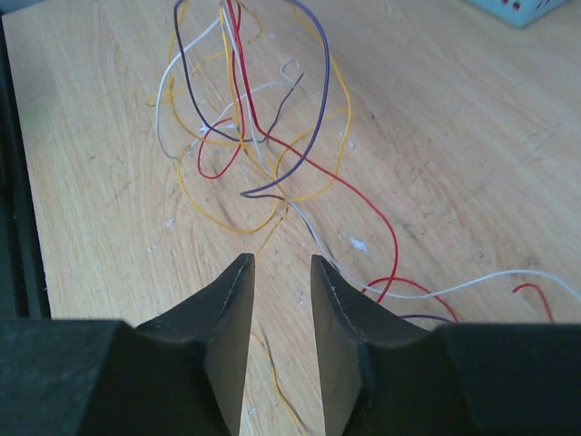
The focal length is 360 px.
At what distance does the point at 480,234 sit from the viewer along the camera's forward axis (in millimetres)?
285

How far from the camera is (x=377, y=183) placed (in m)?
0.319

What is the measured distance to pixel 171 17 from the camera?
0.483 metres

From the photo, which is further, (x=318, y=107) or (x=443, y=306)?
(x=318, y=107)

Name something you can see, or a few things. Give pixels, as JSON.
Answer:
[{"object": "wires", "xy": [234, 127]}]

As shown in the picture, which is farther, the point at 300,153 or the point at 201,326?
the point at 300,153

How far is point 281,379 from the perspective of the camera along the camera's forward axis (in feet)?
0.811

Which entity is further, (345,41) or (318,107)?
(345,41)

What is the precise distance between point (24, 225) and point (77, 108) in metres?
0.155

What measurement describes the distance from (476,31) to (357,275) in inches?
13.08

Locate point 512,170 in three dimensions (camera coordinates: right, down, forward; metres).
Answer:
(0.194, -0.044, 0.311)

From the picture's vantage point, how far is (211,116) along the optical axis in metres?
0.380

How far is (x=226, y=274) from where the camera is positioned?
0.377 ft

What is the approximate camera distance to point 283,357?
0.833 ft

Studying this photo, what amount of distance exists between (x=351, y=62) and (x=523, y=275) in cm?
27.9

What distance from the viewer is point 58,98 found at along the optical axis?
1.386ft

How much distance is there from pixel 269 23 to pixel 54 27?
1.024 ft

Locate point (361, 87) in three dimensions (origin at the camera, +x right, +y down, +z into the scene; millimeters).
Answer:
(74, -141, 380)
